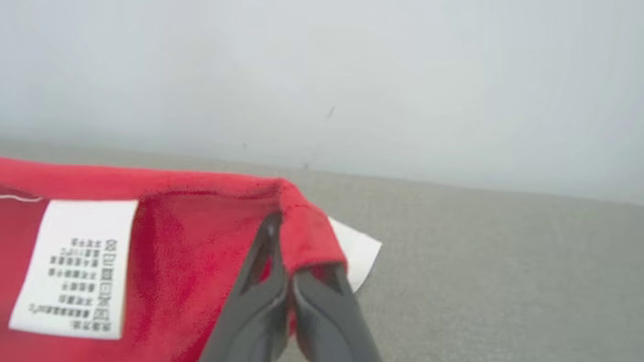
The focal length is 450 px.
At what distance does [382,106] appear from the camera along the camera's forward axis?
22.40 inches

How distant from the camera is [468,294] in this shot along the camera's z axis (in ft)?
1.095

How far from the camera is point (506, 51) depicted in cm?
51.3

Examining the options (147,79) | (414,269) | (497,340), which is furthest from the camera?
(147,79)

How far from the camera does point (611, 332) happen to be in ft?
1.048

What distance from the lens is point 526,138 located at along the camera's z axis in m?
0.572

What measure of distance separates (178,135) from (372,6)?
317 mm

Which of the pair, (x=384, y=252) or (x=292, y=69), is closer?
(x=384, y=252)

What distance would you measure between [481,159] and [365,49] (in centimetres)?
21.4

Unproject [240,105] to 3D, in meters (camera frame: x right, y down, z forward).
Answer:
(-0.107, -0.099, 0.592)

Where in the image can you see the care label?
[74,268]

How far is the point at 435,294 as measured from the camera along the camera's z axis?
0.331 m

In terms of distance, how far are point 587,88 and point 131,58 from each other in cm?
55.6

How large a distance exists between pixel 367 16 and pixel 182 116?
0.923ft

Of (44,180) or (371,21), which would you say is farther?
(371,21)

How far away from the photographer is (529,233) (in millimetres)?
402

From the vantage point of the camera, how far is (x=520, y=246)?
38.5cm

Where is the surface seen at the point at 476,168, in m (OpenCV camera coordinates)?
(0.205, -0.017, 0.605)
